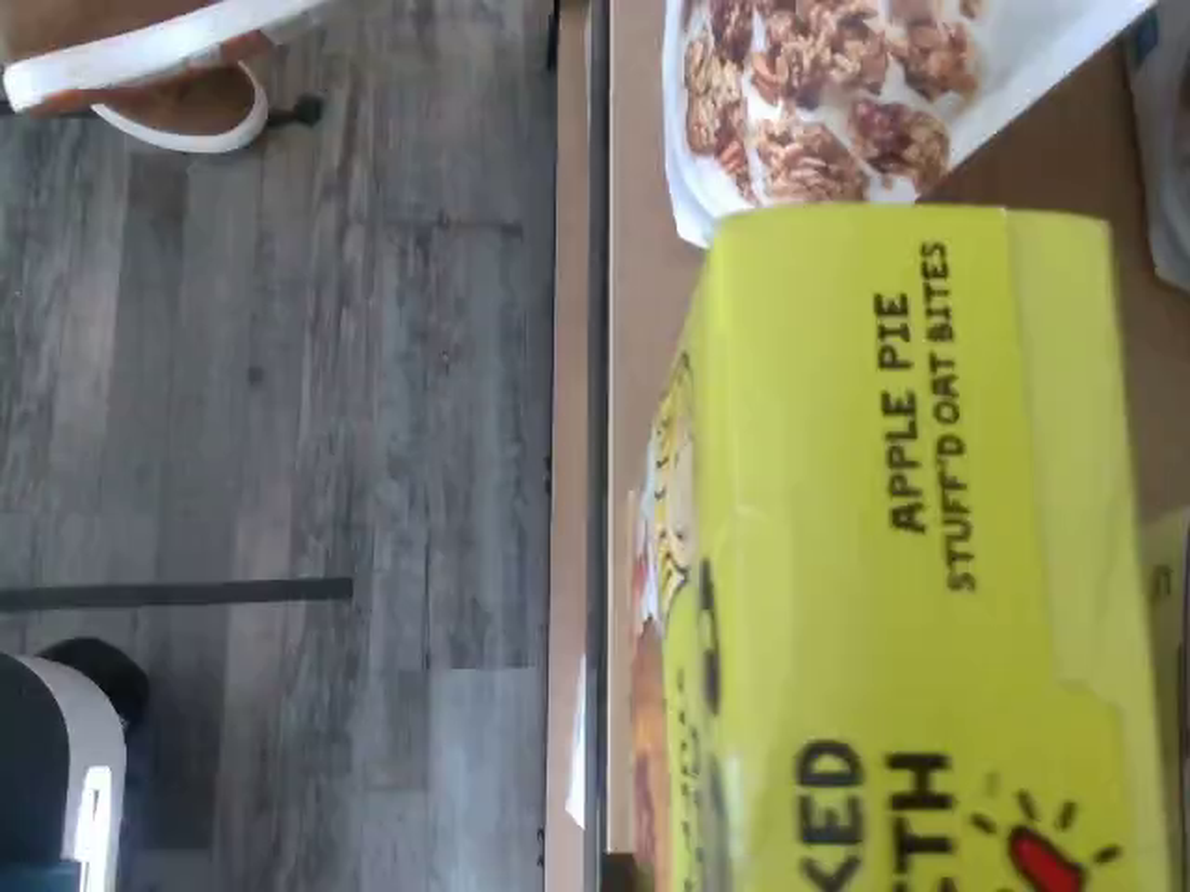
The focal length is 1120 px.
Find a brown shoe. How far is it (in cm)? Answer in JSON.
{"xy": [212, 112], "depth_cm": 105.6}
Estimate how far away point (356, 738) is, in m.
0.961
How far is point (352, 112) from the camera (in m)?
1.113
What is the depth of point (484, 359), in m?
1.059
